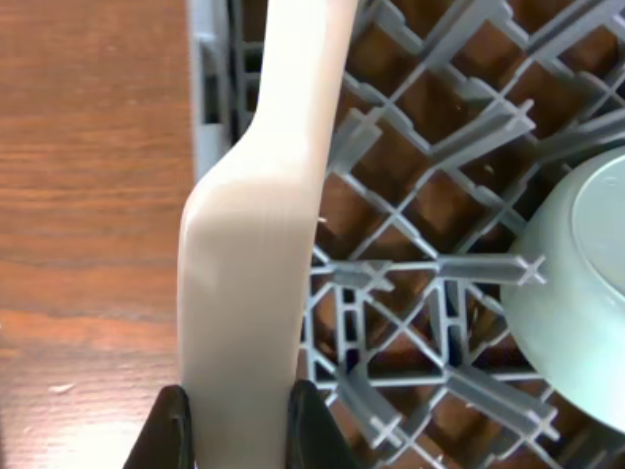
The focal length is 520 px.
### From where the camera stands, is the spot at (323, 393) or the spot at (204, 86) closer?
spot at (204, 86)

### does the camera sit more than 13 centimetres from the spot at (605, 18)
Yes.

### What's the distance from my viewpoint to the spot at (477, 78)? Answer in centimetres.
28.0

### More than 40 centimetres between the camera and the spot at (3, 392)?
No.

